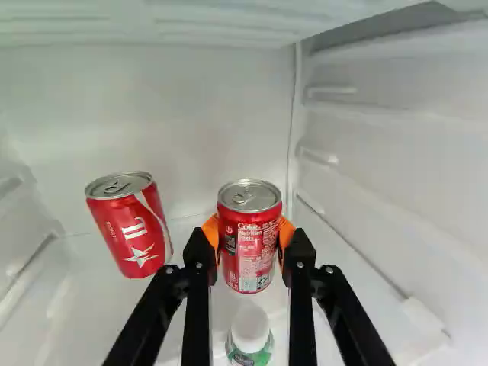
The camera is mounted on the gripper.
Prompt: 0.058 m wide hole, the white cap pass or not
Response: Yes

Prompt: Give the true size of the red can at <123, 200> along its longest axis. No need to be exact.
Response: 0.10 m end to end.

Prompt: Identify the one closer to the camera: the red can at <123, 200> or the white cap.
Response: The red can is closer to the camera.

